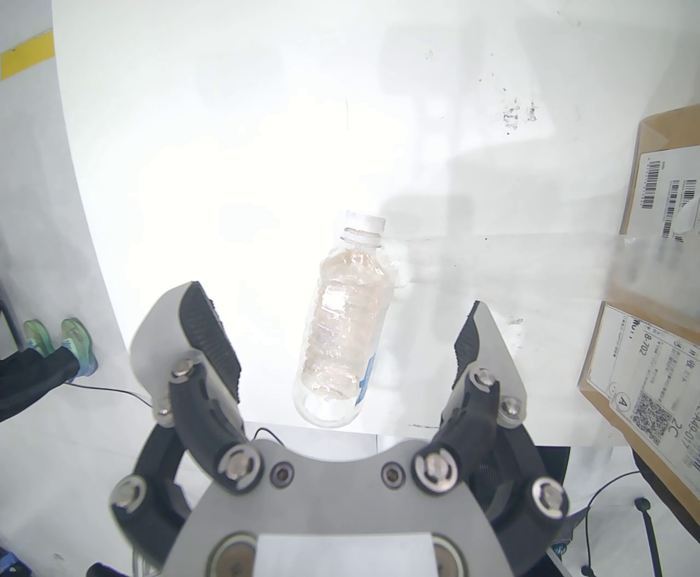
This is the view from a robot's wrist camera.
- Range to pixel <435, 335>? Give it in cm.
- I'd say 25.0 centimetres.
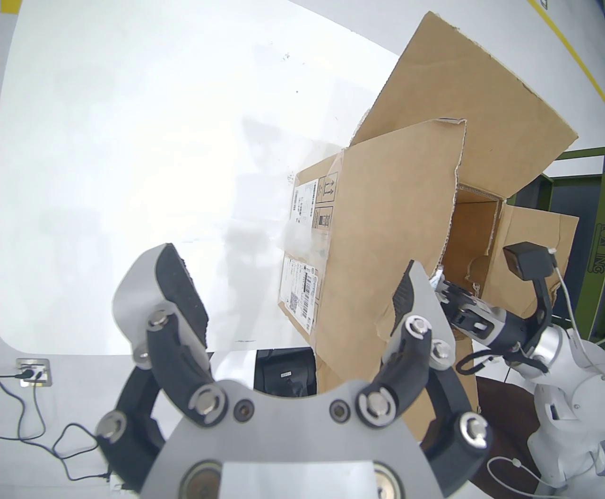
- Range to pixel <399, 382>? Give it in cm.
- I'd say 6.7 centimetres.
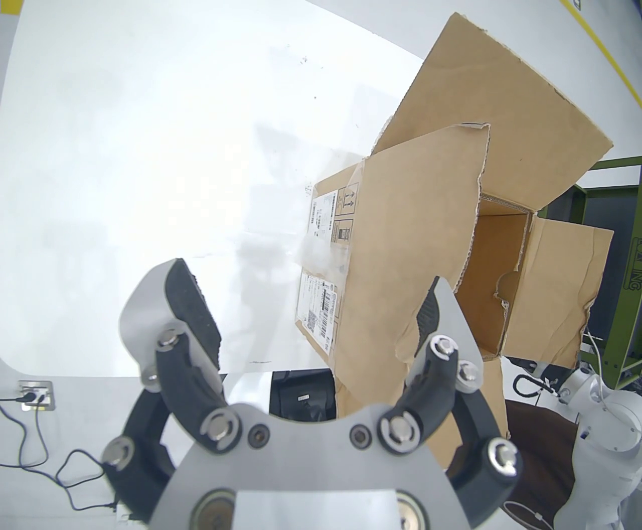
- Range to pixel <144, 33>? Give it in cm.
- I'd say 27.9 centimetres.
